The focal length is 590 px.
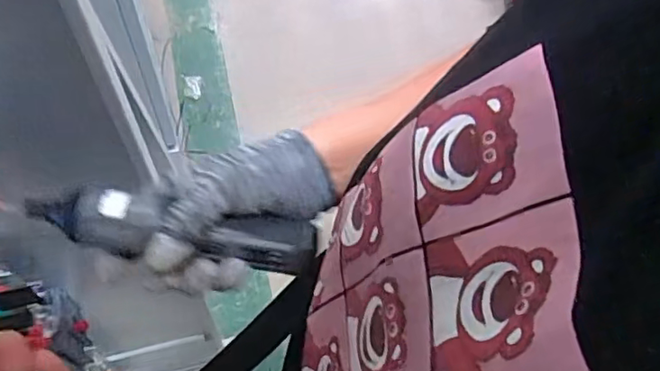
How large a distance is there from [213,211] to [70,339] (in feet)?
1.397

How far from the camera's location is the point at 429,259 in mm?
244

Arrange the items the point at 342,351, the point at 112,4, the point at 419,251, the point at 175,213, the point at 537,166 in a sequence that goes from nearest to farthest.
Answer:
the point at 537,166 < the point at 419,251 < the point at 342,351 < the point at 175,213 < the point at 112,4

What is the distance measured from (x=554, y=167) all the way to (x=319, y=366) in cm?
16.3

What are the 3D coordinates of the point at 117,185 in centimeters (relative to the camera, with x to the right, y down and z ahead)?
(-23.7, -0.1, 66.1)

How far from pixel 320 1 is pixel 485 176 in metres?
1.774

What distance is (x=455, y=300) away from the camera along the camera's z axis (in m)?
0.228

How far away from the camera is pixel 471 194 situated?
9.38 inches

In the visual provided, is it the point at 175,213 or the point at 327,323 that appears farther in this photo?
the point at 175,213

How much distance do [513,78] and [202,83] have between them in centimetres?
150.7

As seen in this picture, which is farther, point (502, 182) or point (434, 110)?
point (434, 110)

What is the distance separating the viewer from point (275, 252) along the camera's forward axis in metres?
0.360

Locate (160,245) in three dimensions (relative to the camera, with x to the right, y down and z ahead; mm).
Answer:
(-98, 34, 340)

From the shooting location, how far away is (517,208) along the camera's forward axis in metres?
0.222

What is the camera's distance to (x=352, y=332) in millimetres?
278

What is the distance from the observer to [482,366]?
20.0cm

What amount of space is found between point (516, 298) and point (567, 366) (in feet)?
0.112

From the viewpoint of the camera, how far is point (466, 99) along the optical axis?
0.833 feet

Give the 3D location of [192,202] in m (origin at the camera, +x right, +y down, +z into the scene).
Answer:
(-0.079, 0.010, 0.342)

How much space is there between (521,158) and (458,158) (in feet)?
0.089

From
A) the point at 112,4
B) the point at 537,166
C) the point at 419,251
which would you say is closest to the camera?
the point at 537,166

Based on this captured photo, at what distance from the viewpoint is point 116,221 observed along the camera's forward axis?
0.353m
